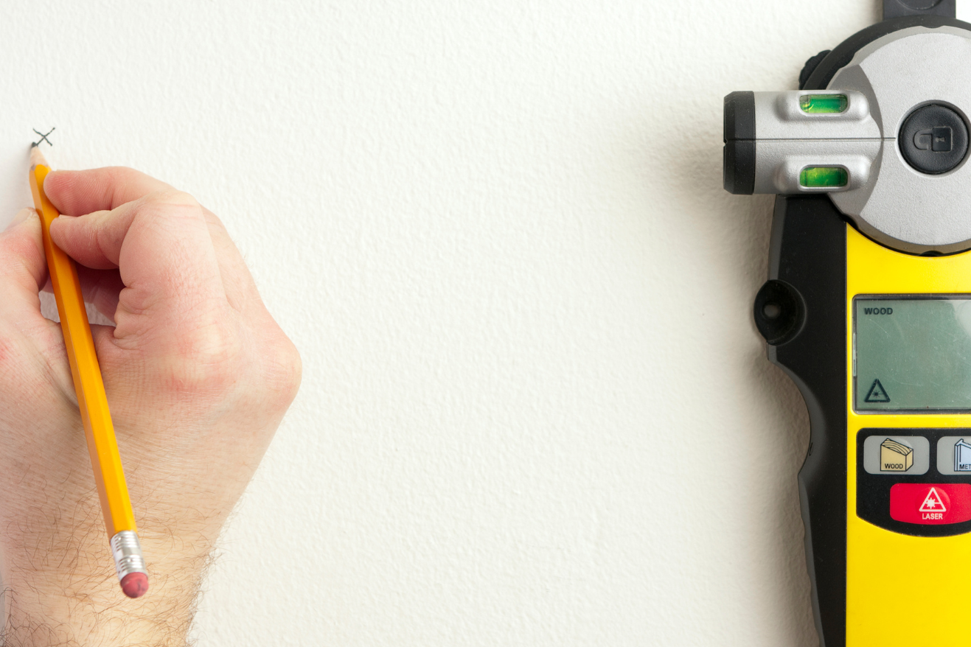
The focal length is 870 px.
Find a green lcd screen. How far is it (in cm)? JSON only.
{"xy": [932, 354], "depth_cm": 24.0}
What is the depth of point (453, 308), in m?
0.26
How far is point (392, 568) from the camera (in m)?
0.26
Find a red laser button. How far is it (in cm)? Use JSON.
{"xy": [932, 503], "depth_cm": 23.9}
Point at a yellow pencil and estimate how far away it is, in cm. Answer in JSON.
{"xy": [89, 397], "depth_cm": 21.5}
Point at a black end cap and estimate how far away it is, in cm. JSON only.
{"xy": [739, 141], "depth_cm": 23.4}
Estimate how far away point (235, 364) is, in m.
0.23
